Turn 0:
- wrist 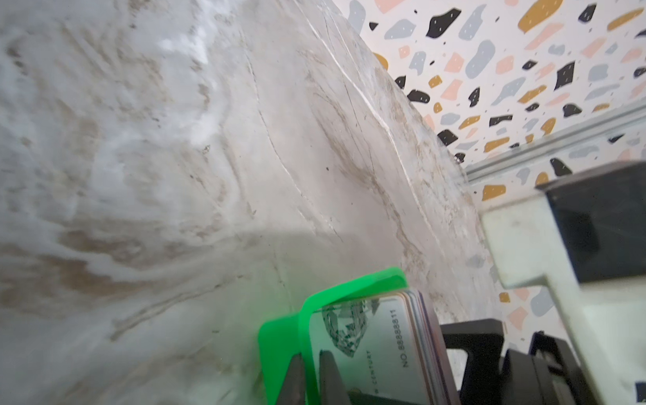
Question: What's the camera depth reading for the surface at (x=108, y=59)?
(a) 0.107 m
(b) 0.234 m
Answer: a

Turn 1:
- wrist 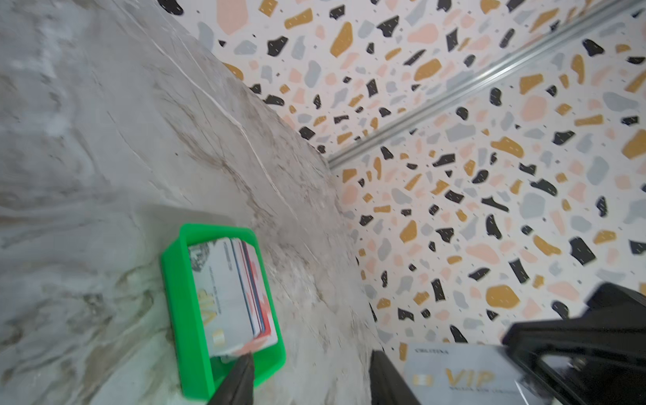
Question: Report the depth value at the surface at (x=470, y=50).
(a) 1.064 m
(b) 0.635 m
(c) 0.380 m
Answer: b

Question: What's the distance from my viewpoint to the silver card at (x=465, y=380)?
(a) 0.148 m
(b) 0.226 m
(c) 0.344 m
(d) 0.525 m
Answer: a

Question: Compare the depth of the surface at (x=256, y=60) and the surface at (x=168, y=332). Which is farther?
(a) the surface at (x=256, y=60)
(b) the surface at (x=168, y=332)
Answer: a

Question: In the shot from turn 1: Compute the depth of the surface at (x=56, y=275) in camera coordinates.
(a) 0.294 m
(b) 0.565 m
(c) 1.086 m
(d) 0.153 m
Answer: d

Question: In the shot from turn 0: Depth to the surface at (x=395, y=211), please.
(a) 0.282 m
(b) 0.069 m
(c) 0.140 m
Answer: a

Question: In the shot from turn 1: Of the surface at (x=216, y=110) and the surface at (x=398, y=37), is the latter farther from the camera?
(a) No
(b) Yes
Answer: b

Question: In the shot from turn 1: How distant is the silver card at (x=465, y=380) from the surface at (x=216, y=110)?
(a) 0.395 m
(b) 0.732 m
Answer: a

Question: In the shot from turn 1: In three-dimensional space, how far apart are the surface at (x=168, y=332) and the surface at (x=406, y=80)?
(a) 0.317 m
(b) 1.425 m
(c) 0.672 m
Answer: c

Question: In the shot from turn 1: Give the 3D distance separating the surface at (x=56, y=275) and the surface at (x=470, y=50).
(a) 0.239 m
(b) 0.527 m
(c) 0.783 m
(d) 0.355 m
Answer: c

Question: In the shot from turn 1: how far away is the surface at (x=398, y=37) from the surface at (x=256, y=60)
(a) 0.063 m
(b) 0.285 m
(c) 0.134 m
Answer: b

